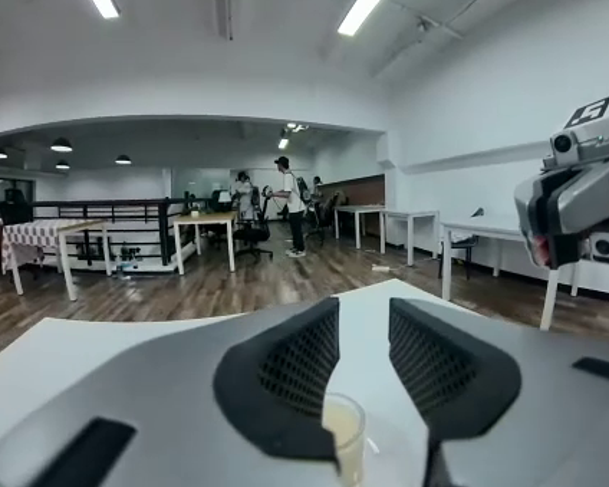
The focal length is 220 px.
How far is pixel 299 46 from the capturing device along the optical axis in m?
2.451

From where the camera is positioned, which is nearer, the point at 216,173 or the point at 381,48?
the point at 381,48

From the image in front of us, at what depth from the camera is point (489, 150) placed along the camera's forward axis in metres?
1.581

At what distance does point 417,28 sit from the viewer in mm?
1428

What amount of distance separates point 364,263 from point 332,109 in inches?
91.36

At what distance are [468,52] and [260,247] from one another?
441.5 centimetres

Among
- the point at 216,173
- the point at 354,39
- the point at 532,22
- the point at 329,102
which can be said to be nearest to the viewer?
the point at 532,22

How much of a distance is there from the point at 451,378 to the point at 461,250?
9.808ft

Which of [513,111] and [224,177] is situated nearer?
[513,111]

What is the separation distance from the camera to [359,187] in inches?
174.96

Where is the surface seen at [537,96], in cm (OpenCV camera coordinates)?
(201.4, -124.1, 90.4)

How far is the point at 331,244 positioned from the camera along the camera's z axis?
4.186 metres

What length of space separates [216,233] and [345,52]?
141.04 inches

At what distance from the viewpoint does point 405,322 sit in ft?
0.314

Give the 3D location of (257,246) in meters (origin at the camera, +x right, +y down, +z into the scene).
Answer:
(-0.877, 0.062, 4.232)

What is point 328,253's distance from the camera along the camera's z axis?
11.965 feet

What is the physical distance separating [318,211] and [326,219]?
0.840 ft

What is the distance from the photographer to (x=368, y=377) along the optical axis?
29.9 centimetres

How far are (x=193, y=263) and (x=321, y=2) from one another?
3808 mm

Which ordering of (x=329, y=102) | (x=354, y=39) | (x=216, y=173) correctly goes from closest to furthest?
1. (x=354, y=39)
2. (x=329, y=102)
3. (x=216, y=173)

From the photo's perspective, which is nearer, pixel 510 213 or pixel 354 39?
pixel 510 213

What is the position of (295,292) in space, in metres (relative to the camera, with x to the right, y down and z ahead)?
(-0.104, 0.509, 2.339)

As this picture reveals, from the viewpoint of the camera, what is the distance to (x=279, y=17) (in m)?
1.887
